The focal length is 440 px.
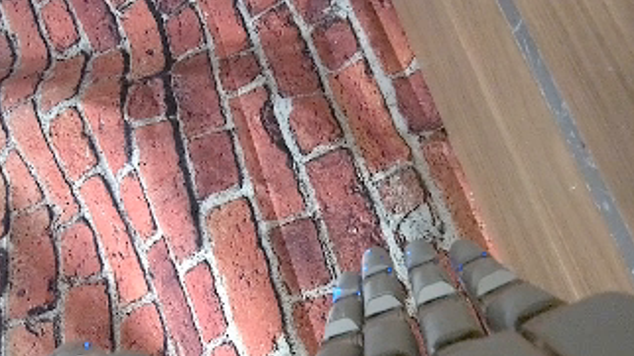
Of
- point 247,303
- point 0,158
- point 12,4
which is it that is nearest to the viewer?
point 247,303

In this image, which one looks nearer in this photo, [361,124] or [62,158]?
[361,124]

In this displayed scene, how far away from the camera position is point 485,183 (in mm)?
458

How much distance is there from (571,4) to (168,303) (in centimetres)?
51.4

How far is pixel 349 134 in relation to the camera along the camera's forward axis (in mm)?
566

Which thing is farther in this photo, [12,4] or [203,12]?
[12,4]

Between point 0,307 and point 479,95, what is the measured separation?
2.107ft

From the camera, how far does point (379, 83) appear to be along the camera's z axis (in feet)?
2.004

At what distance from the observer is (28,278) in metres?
0.609

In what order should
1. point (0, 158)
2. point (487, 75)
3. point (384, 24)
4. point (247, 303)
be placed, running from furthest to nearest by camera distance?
point (0, 158) > point (384, 24) > point (247, 303) > point (487, 75)

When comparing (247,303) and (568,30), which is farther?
(247,303)

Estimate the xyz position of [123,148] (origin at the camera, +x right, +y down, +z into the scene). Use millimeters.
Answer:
(-264, -33, 611)

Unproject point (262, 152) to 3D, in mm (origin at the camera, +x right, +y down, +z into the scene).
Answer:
(-68, -26, 568)

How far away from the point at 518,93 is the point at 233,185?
34.2cm

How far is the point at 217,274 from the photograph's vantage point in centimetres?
50.2

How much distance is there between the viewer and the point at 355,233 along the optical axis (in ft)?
1.662

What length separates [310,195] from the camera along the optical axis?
53.6 centimetres

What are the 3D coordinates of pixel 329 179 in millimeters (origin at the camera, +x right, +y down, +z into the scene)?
(16, 6, 538)

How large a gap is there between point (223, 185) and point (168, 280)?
13.7 centimetres

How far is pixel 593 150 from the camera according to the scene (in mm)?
244

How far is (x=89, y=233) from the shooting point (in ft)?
2.119

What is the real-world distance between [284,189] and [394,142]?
0.479 ft

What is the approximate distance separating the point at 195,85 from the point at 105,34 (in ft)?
0.877
